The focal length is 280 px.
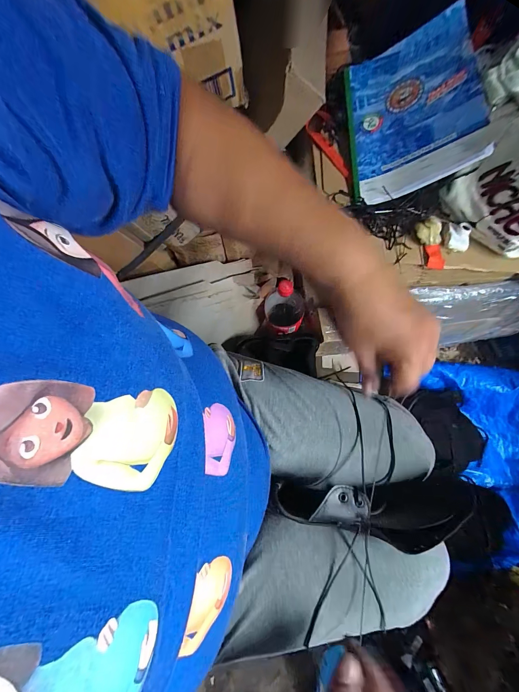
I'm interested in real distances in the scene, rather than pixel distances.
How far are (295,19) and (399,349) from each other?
0.39 meters

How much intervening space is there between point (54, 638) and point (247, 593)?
8.33 inches

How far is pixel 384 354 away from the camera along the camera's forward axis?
0.765 feet

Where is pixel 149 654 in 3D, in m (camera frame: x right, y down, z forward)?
(-0.050, 0.139, 0.119)

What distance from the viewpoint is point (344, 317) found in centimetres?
24.4

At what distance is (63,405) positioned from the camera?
0.12 metres

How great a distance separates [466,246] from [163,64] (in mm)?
421

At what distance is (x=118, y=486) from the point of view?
0.13 meters

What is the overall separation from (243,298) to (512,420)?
76.9 centimetres

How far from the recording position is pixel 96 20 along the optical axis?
17.3 centimetres

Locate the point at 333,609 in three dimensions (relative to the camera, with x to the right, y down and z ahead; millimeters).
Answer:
(72, 259, 261)

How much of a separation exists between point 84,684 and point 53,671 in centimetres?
1.4

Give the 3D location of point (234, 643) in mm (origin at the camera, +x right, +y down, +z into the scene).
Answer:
(-24, 277, 246)

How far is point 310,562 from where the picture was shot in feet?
0.90

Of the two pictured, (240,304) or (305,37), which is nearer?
(305,37)

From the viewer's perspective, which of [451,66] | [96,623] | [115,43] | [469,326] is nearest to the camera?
[96,623]

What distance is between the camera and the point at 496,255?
0.41 metres

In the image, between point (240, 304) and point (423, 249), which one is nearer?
point (423, 249)

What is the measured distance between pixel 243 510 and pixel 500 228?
18.40 inches

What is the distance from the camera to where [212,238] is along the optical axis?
0.55 m

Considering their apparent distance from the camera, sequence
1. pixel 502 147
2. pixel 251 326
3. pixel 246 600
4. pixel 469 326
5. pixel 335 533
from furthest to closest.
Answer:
1. pixel 251 326
2. pixel 469 326
3. pixel 502 147
4. pixel 335 533
5. pixel 246 600

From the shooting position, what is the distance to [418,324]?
8.61 inches

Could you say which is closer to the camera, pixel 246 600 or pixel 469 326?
pixel 246 600
